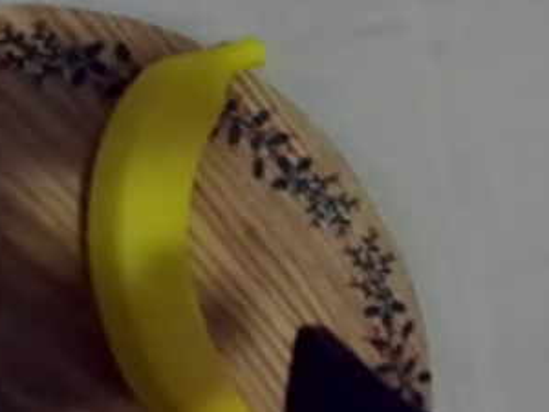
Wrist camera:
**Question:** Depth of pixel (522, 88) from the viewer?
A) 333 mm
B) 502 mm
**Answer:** A)

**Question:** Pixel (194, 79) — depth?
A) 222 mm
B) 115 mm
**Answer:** A)

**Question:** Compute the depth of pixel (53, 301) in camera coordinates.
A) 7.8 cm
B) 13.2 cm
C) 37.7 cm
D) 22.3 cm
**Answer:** D)

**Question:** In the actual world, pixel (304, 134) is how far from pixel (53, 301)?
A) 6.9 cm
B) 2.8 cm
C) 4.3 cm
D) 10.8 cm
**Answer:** D)

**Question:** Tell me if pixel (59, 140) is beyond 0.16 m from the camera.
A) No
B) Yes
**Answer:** B)

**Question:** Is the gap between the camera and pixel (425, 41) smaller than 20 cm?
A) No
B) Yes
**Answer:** A)

